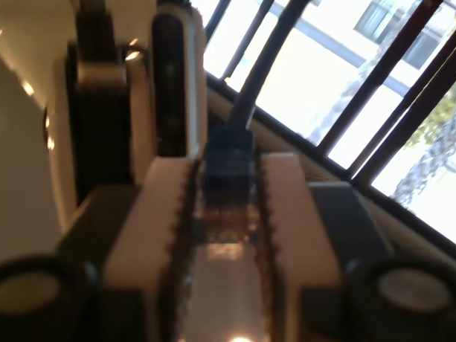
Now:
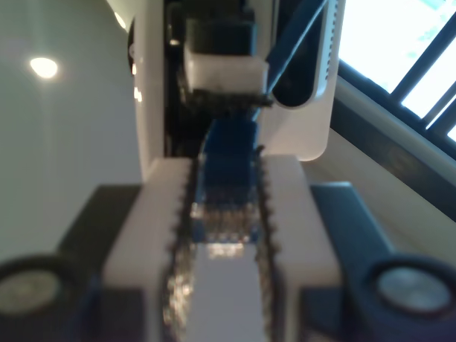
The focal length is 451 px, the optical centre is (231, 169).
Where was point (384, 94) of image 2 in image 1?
[311, 147]
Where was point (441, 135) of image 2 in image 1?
[365, 185]
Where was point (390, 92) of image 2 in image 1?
[316, 145]
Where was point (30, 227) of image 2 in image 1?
out of view
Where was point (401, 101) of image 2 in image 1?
[327, 154]
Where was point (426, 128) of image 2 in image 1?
[351, 179]
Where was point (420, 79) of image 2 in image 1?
[345, 131]
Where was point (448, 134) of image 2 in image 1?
[372, 184]
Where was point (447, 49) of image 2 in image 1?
[367, 104]
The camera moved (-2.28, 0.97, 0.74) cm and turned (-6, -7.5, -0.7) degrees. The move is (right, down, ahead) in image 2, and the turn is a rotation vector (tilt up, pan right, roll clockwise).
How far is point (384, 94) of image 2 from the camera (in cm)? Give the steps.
Match in image 1: (311, 147)
Lens distortion: small
With the camera's turn undone = (311, 147) rotated by (6, 7.5, 0.7) degrees = (376, 99)
Shift in x = 376 - 384 = -8 px, too small to triangulate
Depth by eye: about 224.0 cm
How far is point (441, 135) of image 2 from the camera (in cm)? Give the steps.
Match in image 1: (365, 185)
Lens distortion: small
With the camera's turn undone = (365, 185) rotated by (6, 7.5, 0.7) degrees = (433, 139)
Shift in x = 433 - 441 = -8 px, too small to triangulate
Depth by eye: about 216.4 cm
